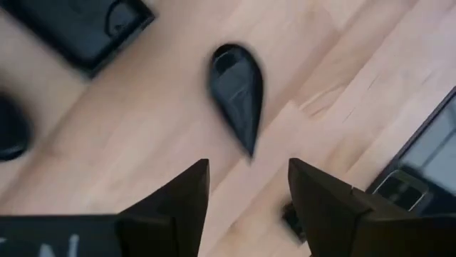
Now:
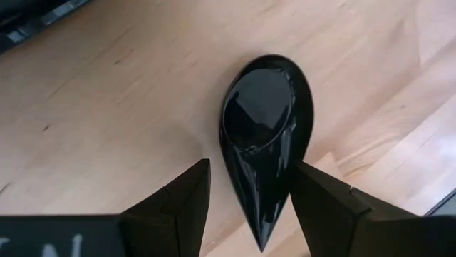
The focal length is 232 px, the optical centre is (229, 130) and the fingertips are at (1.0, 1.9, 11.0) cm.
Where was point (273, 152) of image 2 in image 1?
[243, 97]
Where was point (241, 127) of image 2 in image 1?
[221, 86]
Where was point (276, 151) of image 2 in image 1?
[245, 97]
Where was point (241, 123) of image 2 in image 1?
[220, 82]
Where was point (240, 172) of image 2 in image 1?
[225, 113]
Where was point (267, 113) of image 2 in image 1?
[233, 77]
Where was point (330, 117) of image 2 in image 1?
[284, 75]
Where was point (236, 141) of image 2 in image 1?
[220, 95]
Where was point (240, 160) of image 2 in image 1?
[224, 105]
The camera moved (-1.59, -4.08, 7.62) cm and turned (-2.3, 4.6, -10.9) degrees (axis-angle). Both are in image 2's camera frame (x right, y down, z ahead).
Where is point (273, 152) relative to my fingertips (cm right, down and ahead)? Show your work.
Match in image 1: (243, 97)
Lens distortion: small
Without the rotation = (243, 97) rotated by (2.3, -4.6, 10.9) degrees = (231, 89)
Disparity in y = 89 - 152 = -63 px
Pixels from centre = 89 - 130 = -41 px
Depth = (focal length * move down - pixels from centre * move ahead) / disparity = (232 * (-4.08) - (-41) * 7.62) / (-63) = (-946.56 - (-312.42)) / (-63) = -634.14 / (-63) = 10.1 cm
Right of the camera = (x - centre x) * depth / focal length = (273 - 229) * 10.1 / 232 = 1.9 cm
Down from the camera = (y - centre y) * depth / focal length = (152 - 130) * 10.1 / 232 = 1.0 cm
From the fingertips = (right, down, depth) - fingertips = (1.9, 1.0, 10.1) - (1.0, 1.9, 11.0) = (0.9, -0.9, -0.9) cm
Between the fingers? maybe
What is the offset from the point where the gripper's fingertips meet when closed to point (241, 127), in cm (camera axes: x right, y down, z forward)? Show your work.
Match in image 1: (221, 86)
Lens distortion: small
Without the rotation = (221, 86) rotated by (2.3, -4.6, 10.9) degrees = (212, 74)
Disparity in y = 74 - 127 = -53 px
Pixels from centre = 74 - 130 = -56 px
Depth = (focal length * move down - pixels from centre * move ahead) / disparity = (232 * (-4.08) - (-56) * 7.62) / (-53) = (-946.56 - (-426.72)) / (-53) = -519.84 / (-53) = 9.8 cm
Right of the camera = (x - centre x) * depth / focal length = (241 - 229) * 9.8 / 232 = 0.5 cm
Down from the camera = (y - centre y) * depth / focal length = (127 - 130) * 9.8 / 232 = -0.1 cm
From the fingertips = (right, down, depth) - fingertips = (0.5, -0.1, 9.8) - (1.0, 1.9, 11.0) = (-0.5, -2.0, -1.2) cm
Between the fingers? no
